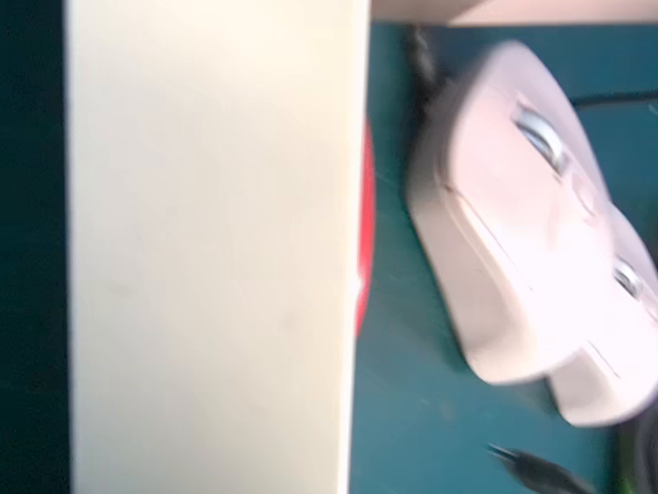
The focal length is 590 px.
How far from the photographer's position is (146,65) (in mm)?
47

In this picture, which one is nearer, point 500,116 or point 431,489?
point 500,116

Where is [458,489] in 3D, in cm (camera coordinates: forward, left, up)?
(20.5, -3.9, -7.3)

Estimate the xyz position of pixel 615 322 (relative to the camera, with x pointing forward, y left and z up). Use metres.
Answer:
(0.227, -0.094, -0.024)

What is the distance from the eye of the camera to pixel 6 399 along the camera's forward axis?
8.1 cm

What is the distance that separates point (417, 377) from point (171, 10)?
0.475ft

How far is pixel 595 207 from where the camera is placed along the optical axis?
0.587ft

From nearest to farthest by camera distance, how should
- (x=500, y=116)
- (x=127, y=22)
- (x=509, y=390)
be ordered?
(x=127, y=22), (x=500, y=116), (x=509, y=390)

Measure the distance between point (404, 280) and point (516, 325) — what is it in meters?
0.030

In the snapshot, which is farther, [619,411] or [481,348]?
[619,411]

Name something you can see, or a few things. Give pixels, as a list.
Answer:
- power strip (208, 210)

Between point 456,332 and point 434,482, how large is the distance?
4.3 centimetres

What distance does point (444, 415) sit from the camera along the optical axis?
19.2 centimetres

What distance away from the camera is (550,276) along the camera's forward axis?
0.166 m

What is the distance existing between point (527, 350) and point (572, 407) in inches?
4.25

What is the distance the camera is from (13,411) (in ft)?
0.269

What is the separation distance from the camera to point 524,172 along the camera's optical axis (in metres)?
0.161

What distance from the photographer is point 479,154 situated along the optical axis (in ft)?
0.504
